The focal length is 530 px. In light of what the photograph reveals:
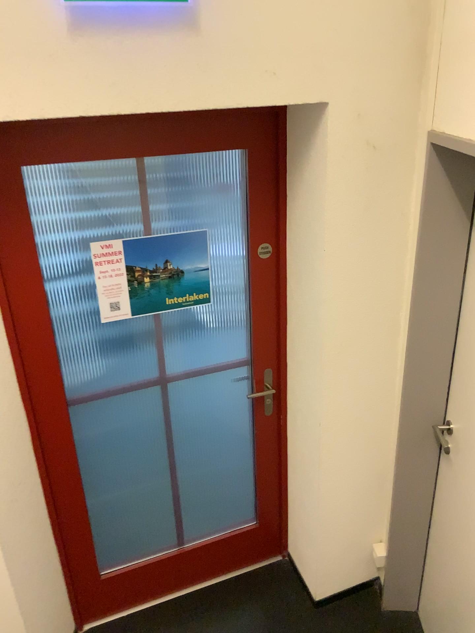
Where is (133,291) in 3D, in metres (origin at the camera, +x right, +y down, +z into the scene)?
(-0.37, -0.06, 1.91)

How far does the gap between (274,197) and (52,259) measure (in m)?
0.82

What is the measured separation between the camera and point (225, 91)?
1.43 meters

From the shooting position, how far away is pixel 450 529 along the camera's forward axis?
6.21ft

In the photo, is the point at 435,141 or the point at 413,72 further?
the point at 413,72

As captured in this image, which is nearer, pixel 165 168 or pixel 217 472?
pixel 165 168

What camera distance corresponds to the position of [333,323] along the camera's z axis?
1.87 meters

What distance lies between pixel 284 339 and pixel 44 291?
94cm

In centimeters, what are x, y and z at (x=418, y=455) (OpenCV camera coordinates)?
(70, 56, 203)

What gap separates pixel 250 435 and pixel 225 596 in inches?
30.9

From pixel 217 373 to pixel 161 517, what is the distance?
75 centimetres

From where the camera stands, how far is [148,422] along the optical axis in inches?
85.4

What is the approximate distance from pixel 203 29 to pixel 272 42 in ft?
0.65

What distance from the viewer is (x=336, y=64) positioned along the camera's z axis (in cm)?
152

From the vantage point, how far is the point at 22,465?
1807mm

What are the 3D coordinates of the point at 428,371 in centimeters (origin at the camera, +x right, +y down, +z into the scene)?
(68, 22, 187)

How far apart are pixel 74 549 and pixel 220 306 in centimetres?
117

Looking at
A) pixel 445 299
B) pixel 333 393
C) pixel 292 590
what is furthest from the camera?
pixel 292 590

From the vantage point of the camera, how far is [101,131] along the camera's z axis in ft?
5.41

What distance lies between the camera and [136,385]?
2076mm

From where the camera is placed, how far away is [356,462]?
2.15 metres

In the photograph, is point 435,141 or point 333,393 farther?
point 333,393

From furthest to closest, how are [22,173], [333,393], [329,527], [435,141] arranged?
[329,527], [333,393], [22,173], [435,141]
